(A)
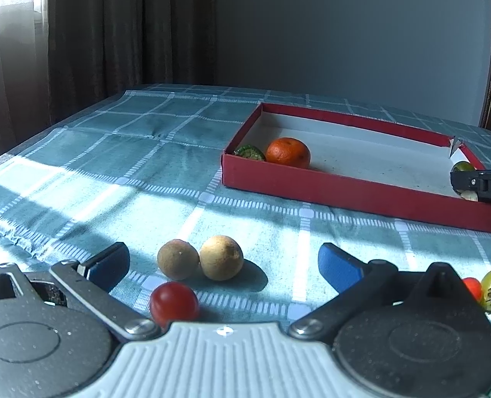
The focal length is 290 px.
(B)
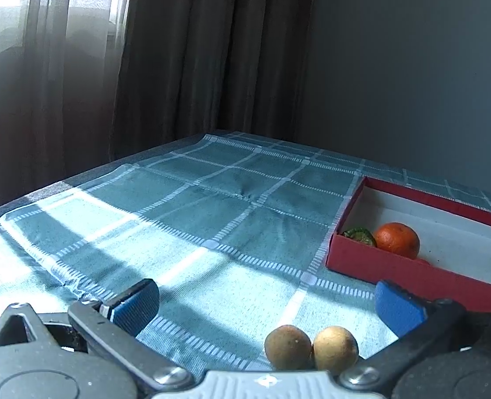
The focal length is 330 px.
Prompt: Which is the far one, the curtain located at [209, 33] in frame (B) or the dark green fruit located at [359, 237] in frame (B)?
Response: curtain

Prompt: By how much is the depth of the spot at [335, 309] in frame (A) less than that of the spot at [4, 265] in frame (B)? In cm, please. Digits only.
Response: 13.4

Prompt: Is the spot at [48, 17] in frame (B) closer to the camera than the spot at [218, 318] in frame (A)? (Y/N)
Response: N

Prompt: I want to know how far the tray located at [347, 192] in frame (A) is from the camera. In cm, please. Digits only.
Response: 23.8

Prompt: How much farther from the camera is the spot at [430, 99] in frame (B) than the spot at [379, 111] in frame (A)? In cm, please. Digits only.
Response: 46.9

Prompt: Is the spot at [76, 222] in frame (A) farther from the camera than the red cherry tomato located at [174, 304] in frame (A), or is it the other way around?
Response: spot at [76, 222] in frame (A)

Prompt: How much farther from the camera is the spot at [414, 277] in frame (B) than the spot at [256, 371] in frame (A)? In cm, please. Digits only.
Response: 17.9

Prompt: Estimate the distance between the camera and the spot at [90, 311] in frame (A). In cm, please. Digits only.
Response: 6.8

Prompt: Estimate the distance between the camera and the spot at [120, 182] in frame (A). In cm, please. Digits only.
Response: 26.6

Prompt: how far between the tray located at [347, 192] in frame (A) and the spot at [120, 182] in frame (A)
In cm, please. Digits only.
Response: 21.5

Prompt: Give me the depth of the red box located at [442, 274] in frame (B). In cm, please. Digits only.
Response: 21.6

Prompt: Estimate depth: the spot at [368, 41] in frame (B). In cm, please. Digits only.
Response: 110.1

